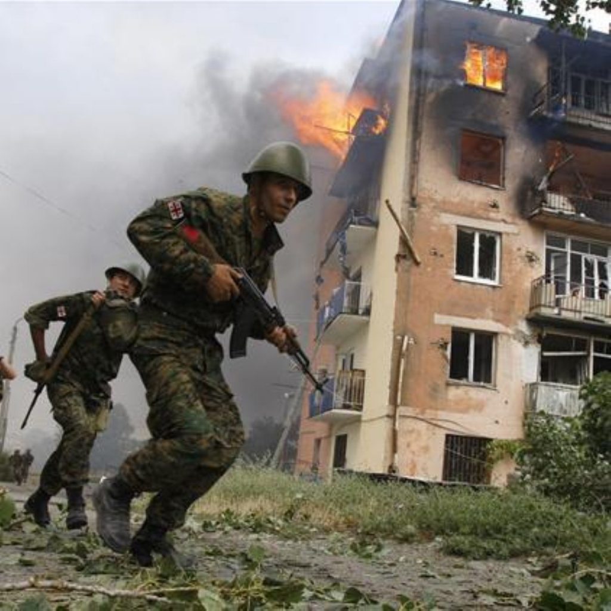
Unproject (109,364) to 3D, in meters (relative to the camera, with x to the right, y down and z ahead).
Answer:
(-1.35, 0.41, 5.22)

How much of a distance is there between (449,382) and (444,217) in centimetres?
441

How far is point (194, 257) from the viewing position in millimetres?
3168

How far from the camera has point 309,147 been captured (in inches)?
1100

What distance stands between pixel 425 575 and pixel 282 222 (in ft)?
6.57

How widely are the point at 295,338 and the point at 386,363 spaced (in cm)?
1578

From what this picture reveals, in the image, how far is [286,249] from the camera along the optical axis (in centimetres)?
3056

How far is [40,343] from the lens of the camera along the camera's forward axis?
5.07 m

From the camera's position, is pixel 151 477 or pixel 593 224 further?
pixel 593 224

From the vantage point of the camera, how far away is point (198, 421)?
309 centimetres

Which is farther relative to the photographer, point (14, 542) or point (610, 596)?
point (14, 542)

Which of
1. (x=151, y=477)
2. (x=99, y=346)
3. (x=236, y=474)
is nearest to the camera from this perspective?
(x=151, y=477)

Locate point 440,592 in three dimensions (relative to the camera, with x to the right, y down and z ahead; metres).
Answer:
(0.59, 1.25, 3.29)

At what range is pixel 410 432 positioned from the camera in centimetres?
1855

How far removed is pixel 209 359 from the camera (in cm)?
340

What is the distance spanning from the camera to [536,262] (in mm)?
20391

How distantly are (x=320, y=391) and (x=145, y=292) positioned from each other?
1571 mm

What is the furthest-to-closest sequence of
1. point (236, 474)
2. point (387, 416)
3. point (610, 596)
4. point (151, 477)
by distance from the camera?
point (387, 416), point (236, 474), point (151, 477), point (610, 596)

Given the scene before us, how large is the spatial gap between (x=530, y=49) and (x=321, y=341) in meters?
11.1

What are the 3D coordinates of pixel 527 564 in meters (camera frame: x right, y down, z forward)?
(1.54, 1.80, 5.25)

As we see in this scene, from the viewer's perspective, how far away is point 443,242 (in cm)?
1995

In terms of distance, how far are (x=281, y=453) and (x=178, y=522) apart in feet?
85.6
